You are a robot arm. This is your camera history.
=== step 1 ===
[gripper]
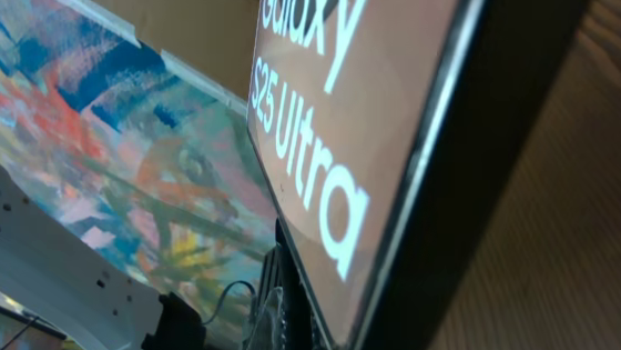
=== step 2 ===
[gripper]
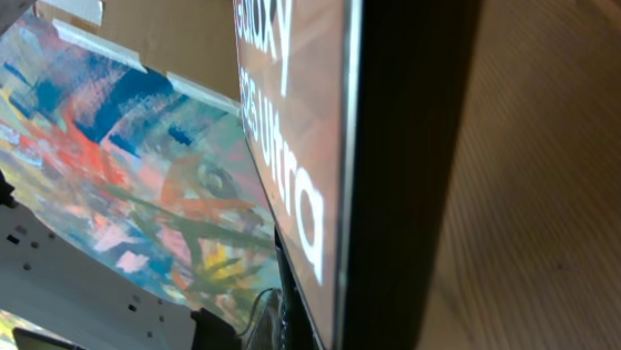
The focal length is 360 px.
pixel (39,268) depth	25.1 cm.
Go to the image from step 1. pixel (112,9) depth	69.0 cm.
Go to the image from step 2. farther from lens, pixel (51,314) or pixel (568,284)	Pixel (51,314).
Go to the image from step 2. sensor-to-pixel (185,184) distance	98.4 cm.
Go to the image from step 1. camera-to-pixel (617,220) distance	20.7 cm.
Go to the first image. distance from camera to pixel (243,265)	123.3 cm.
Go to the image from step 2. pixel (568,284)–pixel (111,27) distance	80.9 cm.
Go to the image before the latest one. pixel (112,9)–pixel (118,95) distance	20.2 cm.
